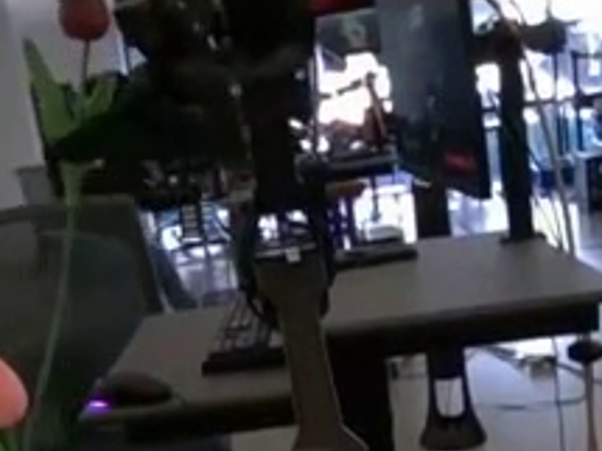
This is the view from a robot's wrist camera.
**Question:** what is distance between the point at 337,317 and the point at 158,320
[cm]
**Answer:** 51.0 cm

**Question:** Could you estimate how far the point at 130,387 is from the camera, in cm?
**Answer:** 125.7 cm.

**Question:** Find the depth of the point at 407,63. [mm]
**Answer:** Looks like 1520 mm.

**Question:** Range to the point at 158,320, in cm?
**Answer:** Around 166.6 cm.

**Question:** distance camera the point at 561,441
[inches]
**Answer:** Estimated at 118.7 in.

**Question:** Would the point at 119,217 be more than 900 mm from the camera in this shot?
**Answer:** yep

